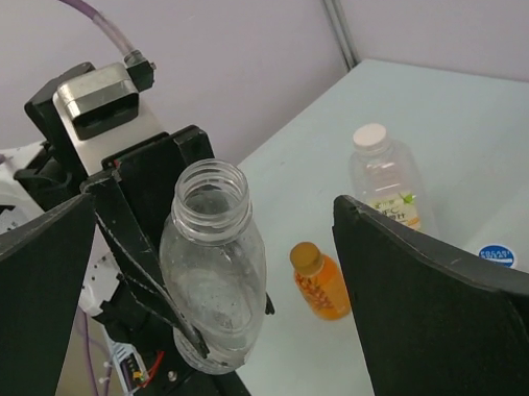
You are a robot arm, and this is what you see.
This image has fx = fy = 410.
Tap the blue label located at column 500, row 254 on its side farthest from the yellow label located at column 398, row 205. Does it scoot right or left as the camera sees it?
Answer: Left.
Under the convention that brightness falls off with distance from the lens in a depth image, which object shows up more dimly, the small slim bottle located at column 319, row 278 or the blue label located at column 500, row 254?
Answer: The small slim bottle.
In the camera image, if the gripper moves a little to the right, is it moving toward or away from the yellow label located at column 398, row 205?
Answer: Toward.
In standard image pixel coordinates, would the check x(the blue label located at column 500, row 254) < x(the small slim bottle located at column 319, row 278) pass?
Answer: No.
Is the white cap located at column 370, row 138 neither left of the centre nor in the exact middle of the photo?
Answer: Yes.
